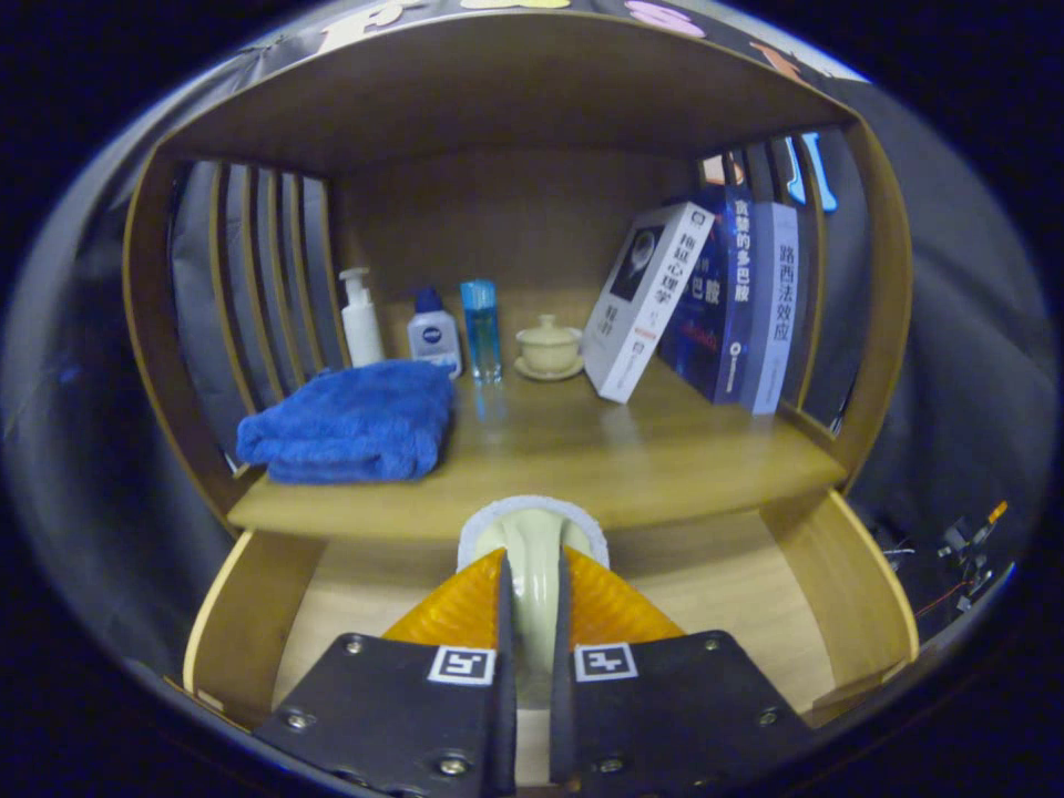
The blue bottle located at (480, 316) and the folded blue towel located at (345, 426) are 22.1 centimeters apart.
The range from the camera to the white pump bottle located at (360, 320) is 39.8 centimeters.
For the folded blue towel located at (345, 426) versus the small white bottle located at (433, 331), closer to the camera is the folded blue towel.
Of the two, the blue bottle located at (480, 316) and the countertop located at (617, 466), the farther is the blue bottle.
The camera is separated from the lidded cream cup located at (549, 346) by 40.3 centimeters.
